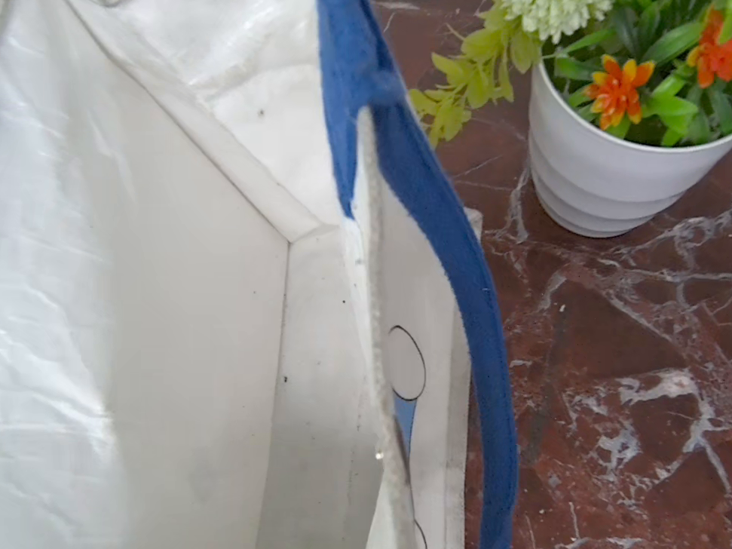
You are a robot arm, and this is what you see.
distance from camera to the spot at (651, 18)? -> The depth is 254 millimeters.
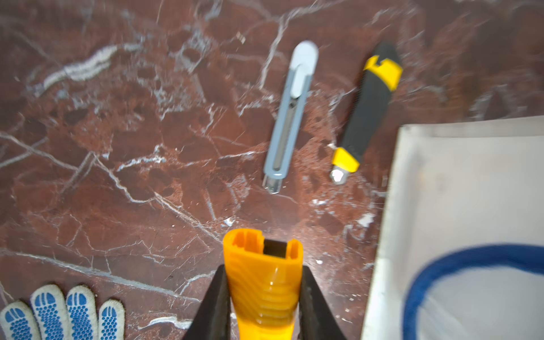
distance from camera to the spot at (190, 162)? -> The depth is 223 millimeters.
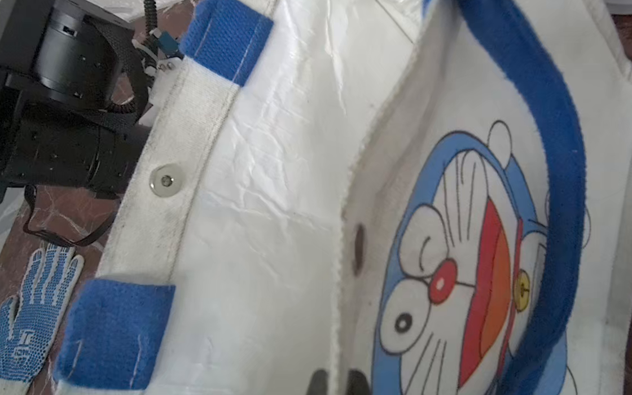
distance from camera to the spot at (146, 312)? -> The depth is 185 millimeters.
